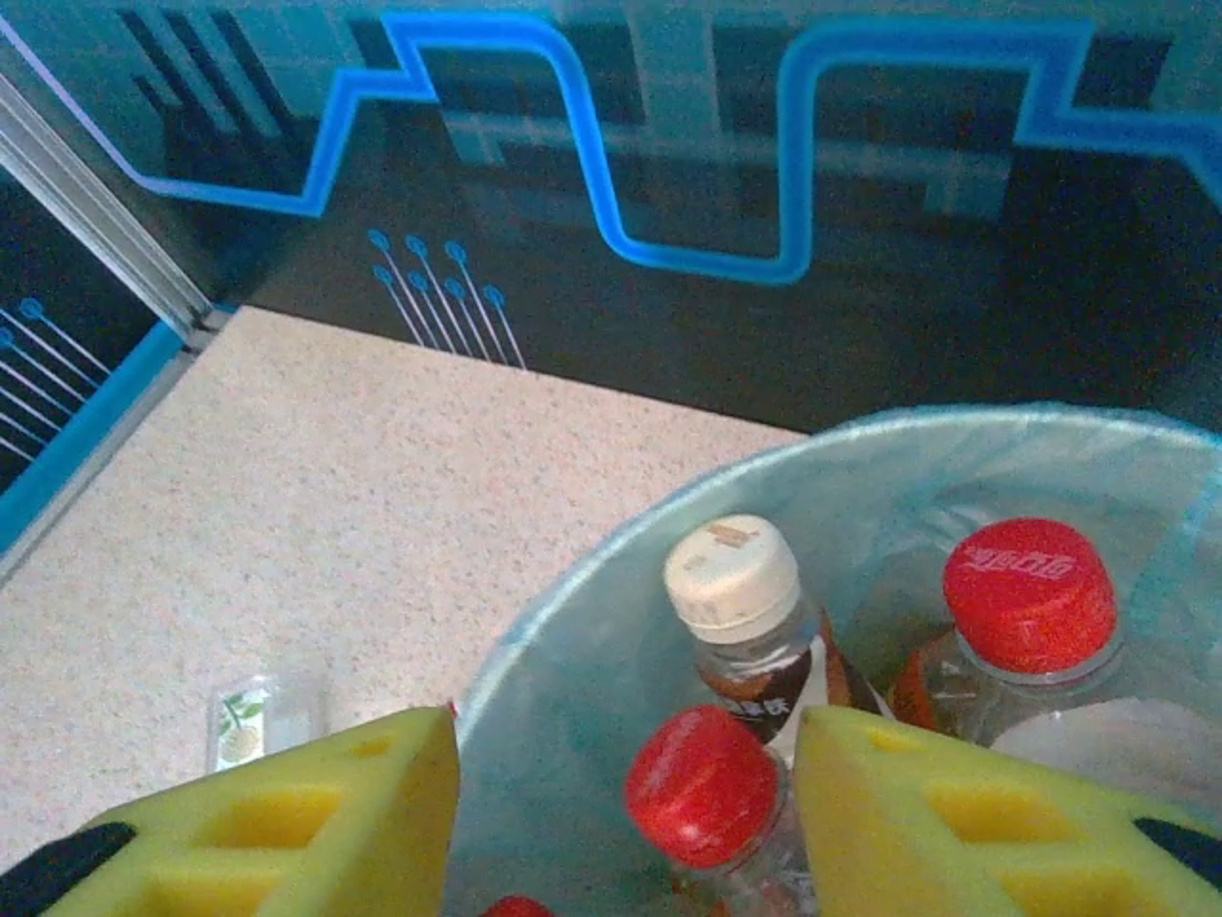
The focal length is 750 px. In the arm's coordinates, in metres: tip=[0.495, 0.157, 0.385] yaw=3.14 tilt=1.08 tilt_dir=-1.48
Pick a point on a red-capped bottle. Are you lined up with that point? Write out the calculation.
Red-capped bottle: pixel (701, 784)
Spot straight below the gripper: (685, 831)
Offset right in the image ≈ 0.004 m
Offset up in the image ≈ 0.008 m
Image right, in the arm's axes = (cos(yaw), sin(yaw)) = (cos(3.14), sin(3.14)) = (-1.000, 0.002)
Image up, in the arm's axes = (-sin(yaw), cos(yaw)) = (-0.002, -1.000)
Move = offset right · image right + offset up · image up = 0.004 · (-1.000, 0.002) + 0.008 · (-0.002, -1.000) = (-0.004, -0.008) m
New position = tip + move = (0.495, 0.157) + (-0.004, -0.008) = (0.491, 0.149) m
Length of the move = √((-0.004)² + (-0.008)²) = 0.009 m
Lined up (within 0.02 m)? 0.009 < 0.02, so yes
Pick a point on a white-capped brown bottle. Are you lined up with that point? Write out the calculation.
White-capped brown bottle: pixel (732, 577)
Spot straight below the gripper: (685, 831)
Offset right in the image ≈ 0.014 m
Offset up in the image ≈ 0.057 m
Image right, in the arm's axes = (cos(yaw), sin(yaw)) = (cos(3.14), sin(3.14)) = (-1.000, 0.002)
Image up, in the arm's axes = (-sin(yaw), cos(yaw)) = (-0.002, -1.000)
Move = offset right · image right + offset up · image up = 0.014 · (-1.000, 0.002) + 0.057 · (-0.002, -1.000) = (-0.014, -0.057) m
New position = tip + move = (0.495, 0.157) + (-0.014, -0.057) = (0.481, 0.100) m
Length of the move = √((-0.014)² + (-0.057)²) = 0.059 m
Lined up (within 0.02 m)? 0.059 ≥ 0.02, so no
